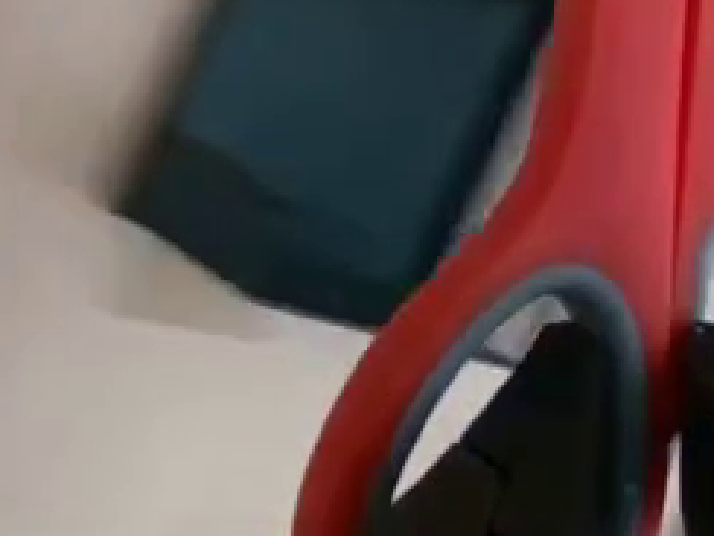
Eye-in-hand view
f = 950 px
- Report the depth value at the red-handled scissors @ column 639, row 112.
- 8.7 centimetres
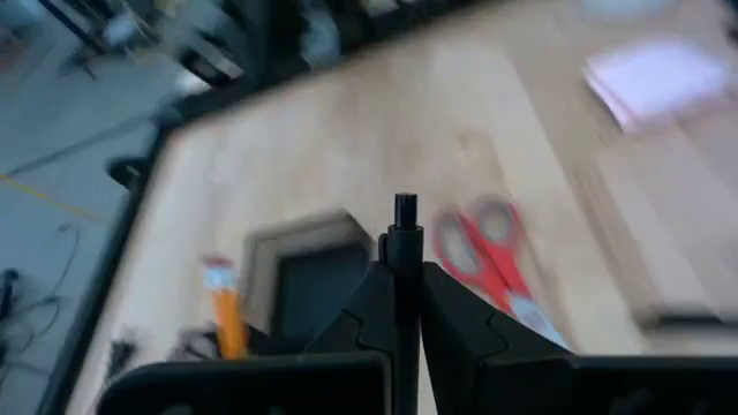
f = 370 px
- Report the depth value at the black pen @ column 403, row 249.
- 9.8 centimetres
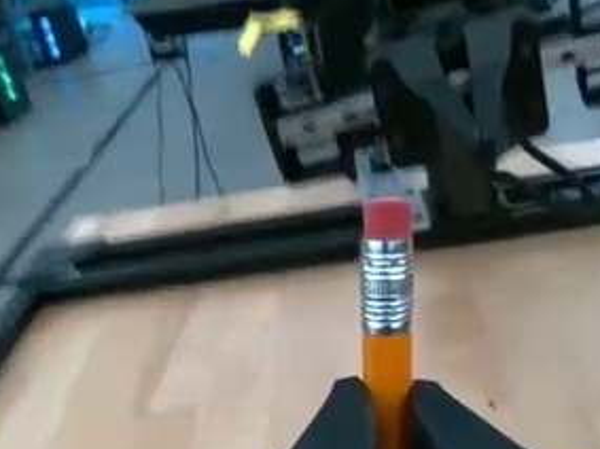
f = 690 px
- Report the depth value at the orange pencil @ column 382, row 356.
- 9.7 centimetres
